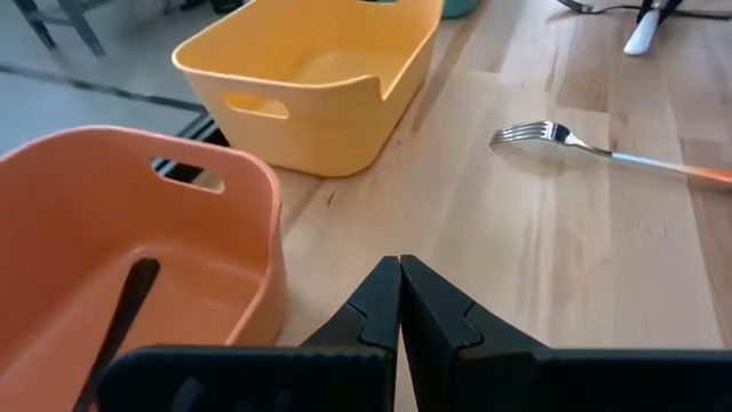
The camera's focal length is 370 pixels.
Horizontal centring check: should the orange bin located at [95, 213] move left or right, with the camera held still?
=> right
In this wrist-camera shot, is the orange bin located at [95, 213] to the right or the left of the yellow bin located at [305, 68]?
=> left
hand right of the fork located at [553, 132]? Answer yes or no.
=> no
